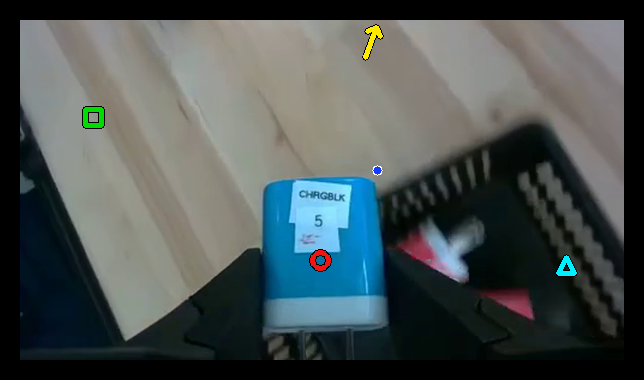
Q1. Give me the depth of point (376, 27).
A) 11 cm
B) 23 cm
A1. B

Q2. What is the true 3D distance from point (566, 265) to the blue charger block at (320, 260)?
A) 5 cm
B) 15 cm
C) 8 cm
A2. B

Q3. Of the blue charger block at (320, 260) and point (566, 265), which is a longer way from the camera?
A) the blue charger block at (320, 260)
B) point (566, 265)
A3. B

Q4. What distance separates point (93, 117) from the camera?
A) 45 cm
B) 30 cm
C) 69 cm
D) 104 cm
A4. B

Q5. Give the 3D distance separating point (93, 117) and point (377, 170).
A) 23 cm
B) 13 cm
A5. A

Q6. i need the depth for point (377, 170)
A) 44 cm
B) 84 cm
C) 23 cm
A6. C

